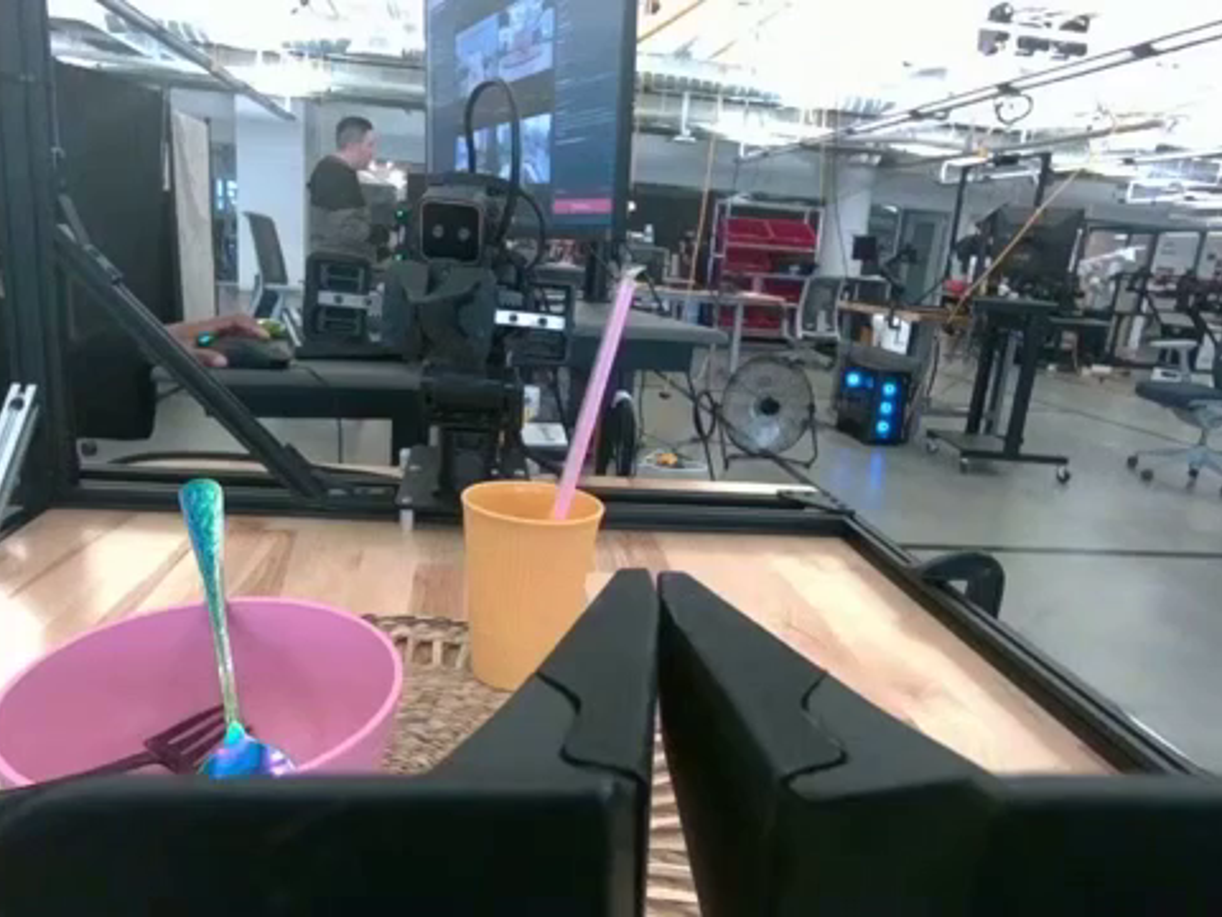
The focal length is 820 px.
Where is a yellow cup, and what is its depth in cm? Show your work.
Pixel: (528, 551)
Edge pixels: (467, 585), (584, 585)
Span in the image = 584 − 467 = 117 px
True span ≈ 6.6 cm
Depth = focal length × true span ÷ span in the image = 820 × 6.6 ÷ 117 = 46.3 cm
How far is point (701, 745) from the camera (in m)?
0.080
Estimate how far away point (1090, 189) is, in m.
5.519
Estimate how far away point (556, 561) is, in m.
0.446
